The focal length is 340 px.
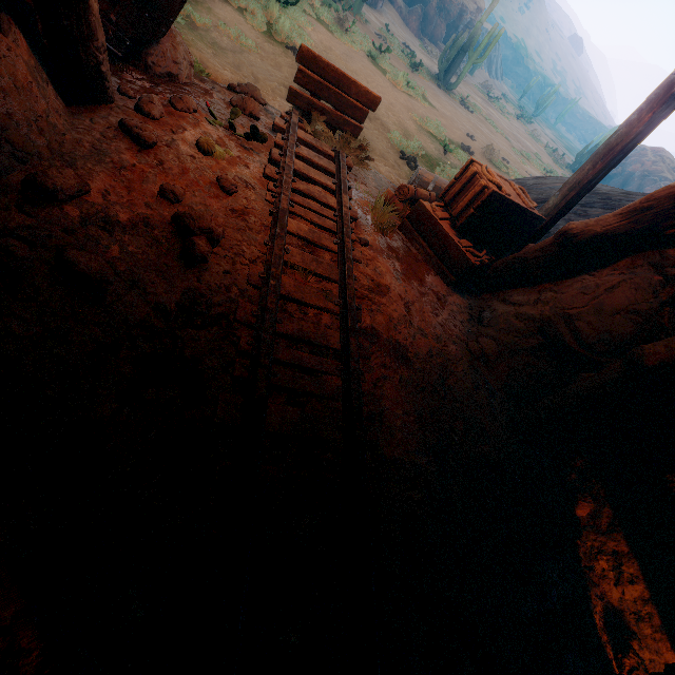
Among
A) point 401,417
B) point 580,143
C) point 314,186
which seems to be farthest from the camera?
point 580,143

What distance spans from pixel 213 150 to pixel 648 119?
14.3 ft

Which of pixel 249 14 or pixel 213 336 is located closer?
pixel 213 336

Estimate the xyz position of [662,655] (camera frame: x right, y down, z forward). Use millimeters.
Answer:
(2506, 2449, 2600)

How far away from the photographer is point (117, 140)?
8.71 ft

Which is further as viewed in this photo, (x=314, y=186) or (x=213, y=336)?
(x=314, y=186)

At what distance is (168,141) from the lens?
2967 mm

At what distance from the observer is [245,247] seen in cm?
284

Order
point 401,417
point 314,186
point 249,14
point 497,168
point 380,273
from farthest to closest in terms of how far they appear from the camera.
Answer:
point 497,168 > point 249,14 > point 314,186 > point 380,273 > point 401,417

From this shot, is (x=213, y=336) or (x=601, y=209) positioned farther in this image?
(x=601, y=209)

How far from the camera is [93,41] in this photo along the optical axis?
95.6 inches

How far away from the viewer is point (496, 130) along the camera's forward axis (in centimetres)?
1828

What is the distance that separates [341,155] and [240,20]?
5781 mm

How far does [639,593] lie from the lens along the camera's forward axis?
2.75 metres

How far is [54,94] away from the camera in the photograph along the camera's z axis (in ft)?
7.98

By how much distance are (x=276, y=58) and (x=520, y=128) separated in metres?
26.0

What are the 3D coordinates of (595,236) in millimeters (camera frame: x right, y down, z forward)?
(2574, -1005, 3369)

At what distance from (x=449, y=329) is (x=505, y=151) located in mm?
16579

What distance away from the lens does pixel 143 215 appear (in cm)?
246

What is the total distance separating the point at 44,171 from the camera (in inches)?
79.3

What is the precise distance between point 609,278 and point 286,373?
3304 millimetres

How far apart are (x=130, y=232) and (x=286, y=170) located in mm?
1916

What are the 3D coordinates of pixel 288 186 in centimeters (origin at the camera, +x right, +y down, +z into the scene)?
(-51, -157, 351)
